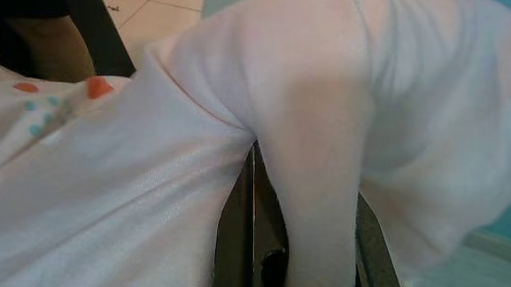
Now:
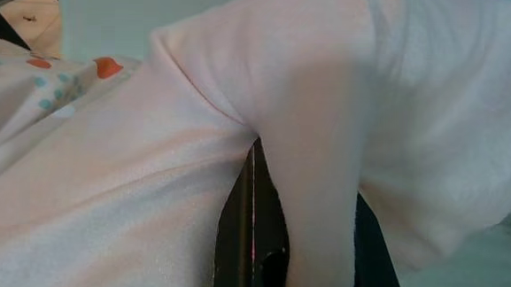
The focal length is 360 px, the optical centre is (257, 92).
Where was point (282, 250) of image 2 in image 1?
on the gripper
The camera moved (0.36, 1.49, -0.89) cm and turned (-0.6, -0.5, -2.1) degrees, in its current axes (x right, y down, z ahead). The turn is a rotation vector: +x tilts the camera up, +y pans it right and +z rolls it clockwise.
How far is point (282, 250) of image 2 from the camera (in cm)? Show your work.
Same point in image 1: it moves with the camera, so can't triangulate
Depth by eye ~ 6.4 cm
